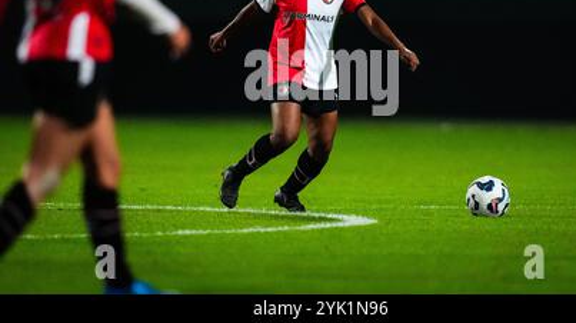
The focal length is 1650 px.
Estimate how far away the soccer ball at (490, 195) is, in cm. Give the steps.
Edges: (465, 195), (510, 195)
Actual size ≈ 32.3 cm
Size in pixels = 510 - 465 = 45 px
Distance = focal length × actual size / size in pixels = 1650 × 32.3 / 45 = 1184.3 cm
